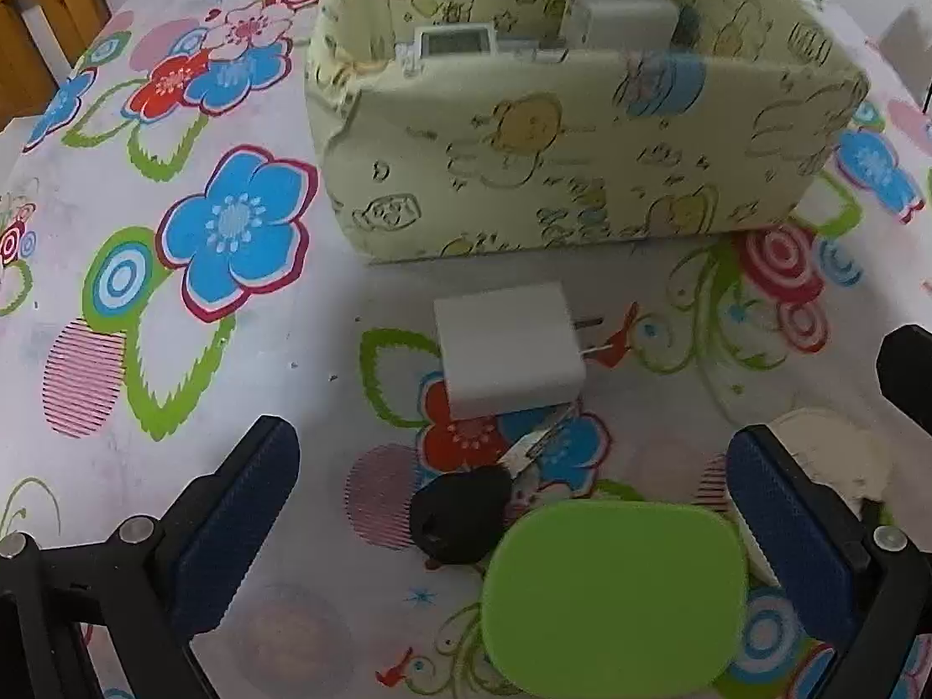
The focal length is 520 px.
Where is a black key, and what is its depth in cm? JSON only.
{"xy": [462, 512], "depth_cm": 15.9}
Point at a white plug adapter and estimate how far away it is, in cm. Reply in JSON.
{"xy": [510, 360], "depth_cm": 16.6}
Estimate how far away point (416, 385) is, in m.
0.185
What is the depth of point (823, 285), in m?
0.219
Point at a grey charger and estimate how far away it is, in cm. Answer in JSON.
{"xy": [620, 21], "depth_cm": 23.4}
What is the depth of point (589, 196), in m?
0.183
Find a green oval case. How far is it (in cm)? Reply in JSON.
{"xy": [616, 601], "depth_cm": 14.1}
